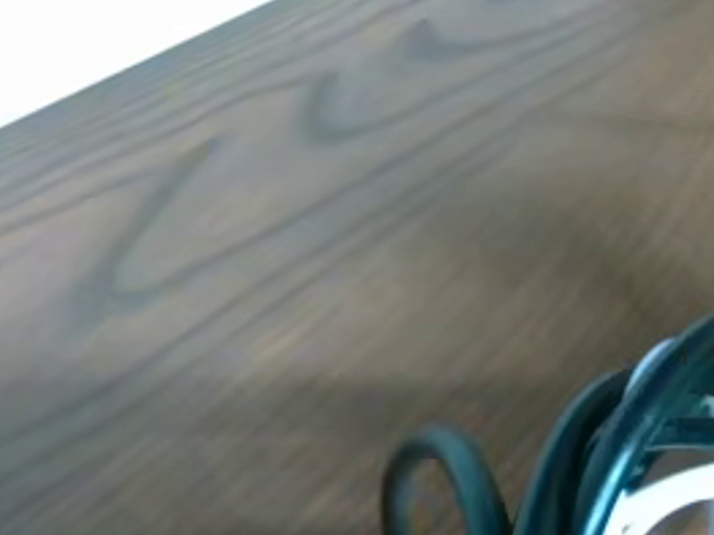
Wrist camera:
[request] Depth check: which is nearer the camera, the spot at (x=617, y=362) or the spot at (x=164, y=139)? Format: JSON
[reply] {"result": "spot at (x=617, y=362)"}
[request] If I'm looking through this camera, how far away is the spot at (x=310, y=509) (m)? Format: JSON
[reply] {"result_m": 0.303}
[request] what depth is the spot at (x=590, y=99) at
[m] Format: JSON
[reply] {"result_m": 0.467}
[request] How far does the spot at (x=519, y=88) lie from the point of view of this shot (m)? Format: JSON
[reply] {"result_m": 0.469}
